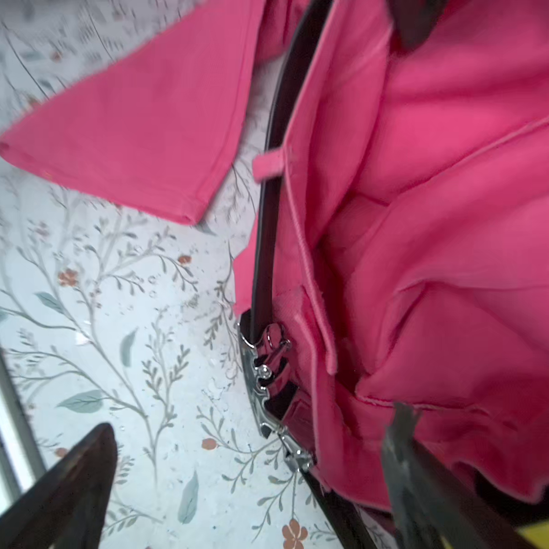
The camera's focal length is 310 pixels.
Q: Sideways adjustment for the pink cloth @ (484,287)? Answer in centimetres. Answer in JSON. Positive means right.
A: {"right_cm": 10.8}
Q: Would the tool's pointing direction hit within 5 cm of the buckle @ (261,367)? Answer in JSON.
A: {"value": true}
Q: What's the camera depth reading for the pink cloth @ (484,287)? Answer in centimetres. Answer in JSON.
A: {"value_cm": 14.3}
